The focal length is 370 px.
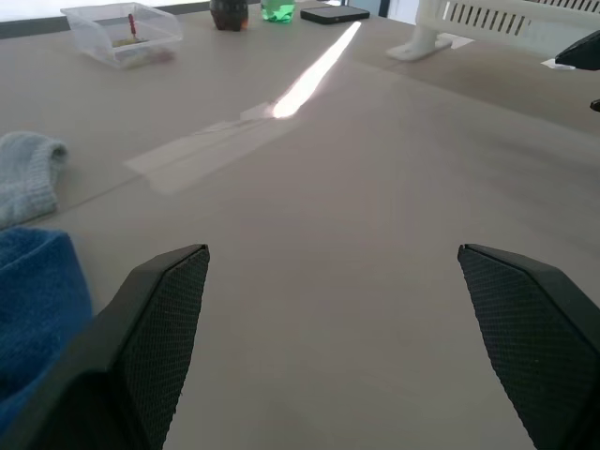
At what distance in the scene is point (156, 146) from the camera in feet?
0.999

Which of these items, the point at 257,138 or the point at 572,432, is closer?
the point at 572,432

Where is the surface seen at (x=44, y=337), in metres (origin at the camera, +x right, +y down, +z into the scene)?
(-0.106, 0.047, 0.152)

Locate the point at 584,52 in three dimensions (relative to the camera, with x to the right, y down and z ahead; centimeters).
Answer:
(22.7, -13.8, 28.9)

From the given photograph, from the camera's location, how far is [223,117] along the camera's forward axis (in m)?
0.353

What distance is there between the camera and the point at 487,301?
88 mm

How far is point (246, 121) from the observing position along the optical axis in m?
0.349

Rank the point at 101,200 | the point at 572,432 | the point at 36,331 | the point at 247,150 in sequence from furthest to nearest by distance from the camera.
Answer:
the point at 247,150 → the point at 101,200 → the point at 36,331 → the point at 572,432

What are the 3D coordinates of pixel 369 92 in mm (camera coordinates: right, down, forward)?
(82, -155, 428)

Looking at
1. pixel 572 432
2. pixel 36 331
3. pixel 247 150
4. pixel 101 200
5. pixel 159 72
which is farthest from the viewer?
pixel 159 72

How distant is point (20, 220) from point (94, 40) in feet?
1.055

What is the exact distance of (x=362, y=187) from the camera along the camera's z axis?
0.277 meters

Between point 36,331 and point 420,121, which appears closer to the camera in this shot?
point 36,331

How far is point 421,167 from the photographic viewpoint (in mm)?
304

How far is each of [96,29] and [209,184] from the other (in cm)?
30.5

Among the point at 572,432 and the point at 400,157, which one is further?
the point at 400,157

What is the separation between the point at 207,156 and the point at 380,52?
0.381m

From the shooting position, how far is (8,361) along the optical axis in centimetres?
14.2

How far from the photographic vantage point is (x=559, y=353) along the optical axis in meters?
0.064

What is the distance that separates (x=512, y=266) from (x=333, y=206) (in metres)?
0.182

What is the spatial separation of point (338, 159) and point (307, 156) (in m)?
0.027

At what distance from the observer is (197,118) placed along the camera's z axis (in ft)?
1.141
